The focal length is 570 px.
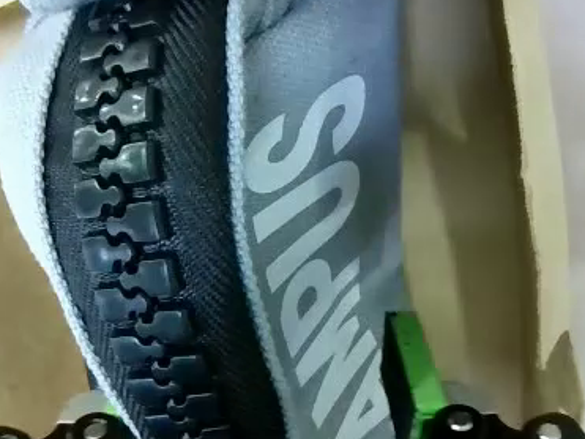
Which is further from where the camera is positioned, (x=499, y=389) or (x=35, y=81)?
(x=499, y=389)

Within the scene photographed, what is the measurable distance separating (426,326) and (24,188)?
0.538 ft

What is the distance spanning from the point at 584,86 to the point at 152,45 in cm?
13.4

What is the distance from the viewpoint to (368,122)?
0.425ft

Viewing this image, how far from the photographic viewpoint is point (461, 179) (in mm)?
178

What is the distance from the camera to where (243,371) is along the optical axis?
92 millimetres

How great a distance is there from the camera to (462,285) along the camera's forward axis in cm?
19.7

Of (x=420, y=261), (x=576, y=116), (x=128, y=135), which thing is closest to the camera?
(x=128, y=135)

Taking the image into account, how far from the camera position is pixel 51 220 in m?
0.08

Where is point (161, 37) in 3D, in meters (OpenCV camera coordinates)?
(-0.018, -0.026, 0.078)

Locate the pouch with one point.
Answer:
[309,209]

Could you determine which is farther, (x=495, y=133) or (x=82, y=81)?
(x=495, y=133)

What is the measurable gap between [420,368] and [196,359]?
0.06m

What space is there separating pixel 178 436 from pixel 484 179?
126mm

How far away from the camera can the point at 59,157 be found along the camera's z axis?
3.08 inches

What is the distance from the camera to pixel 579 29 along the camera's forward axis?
5.81 inches

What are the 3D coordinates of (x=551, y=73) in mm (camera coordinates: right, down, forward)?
(77, -42, 155)

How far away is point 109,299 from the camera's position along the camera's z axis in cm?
8.3
